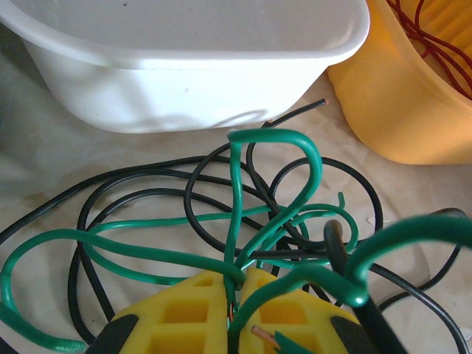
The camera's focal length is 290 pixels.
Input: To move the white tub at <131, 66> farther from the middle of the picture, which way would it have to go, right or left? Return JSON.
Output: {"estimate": "left"}
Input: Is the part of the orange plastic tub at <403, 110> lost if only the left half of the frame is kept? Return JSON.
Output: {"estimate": "yes"}
